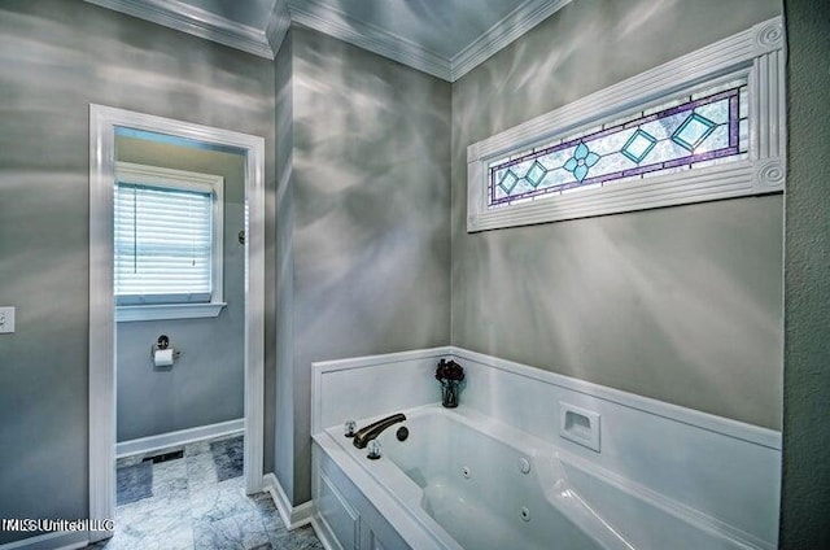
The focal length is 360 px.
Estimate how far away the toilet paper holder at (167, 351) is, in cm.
266.6
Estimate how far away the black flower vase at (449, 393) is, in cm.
221.9
